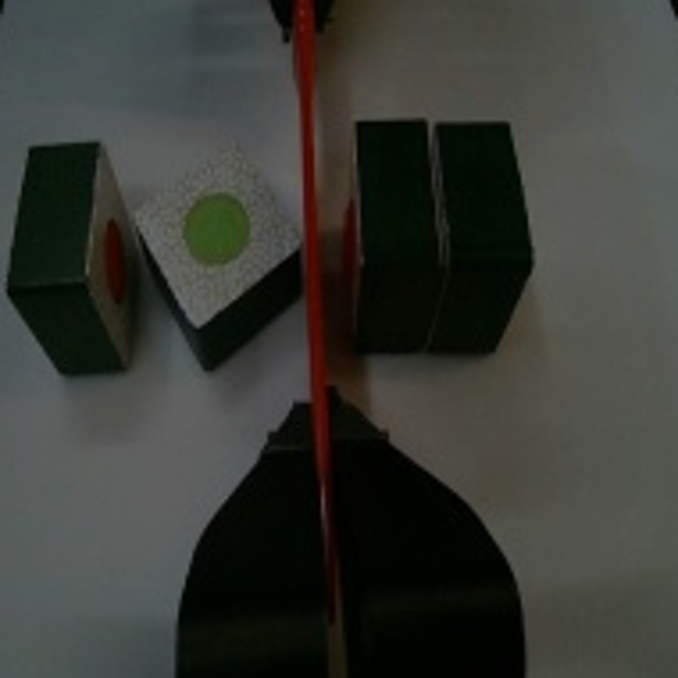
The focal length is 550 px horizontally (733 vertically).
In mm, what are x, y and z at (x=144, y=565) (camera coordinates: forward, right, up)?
(131, -48, -42)

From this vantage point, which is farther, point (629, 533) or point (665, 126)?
point (665, 126)

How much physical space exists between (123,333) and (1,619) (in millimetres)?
60

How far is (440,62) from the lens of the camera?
0.619ft

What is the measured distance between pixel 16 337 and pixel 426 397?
4.55 inches

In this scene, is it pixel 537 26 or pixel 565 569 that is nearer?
pixel 565 569

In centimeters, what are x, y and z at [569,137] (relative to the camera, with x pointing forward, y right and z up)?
(17.9, 7.3, 4.8)

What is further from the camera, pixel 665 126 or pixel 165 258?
pixel 665 126

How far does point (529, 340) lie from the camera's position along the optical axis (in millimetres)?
155

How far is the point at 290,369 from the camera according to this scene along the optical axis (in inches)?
5.90

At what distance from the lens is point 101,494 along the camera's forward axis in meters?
0.14

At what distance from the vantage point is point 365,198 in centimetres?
12.9

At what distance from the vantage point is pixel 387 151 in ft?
0.44

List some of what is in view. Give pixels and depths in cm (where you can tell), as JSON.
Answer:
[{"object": "white cutting board", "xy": [554, 472], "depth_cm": 14.3}, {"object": "red knife", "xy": [312, 240]}, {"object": "single block", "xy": [76, 258], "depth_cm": 12.2}]

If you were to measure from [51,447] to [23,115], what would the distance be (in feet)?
0.30

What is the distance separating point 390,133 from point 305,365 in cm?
5.0

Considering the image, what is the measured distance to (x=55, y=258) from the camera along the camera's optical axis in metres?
0.12

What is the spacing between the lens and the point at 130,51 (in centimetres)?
18.6
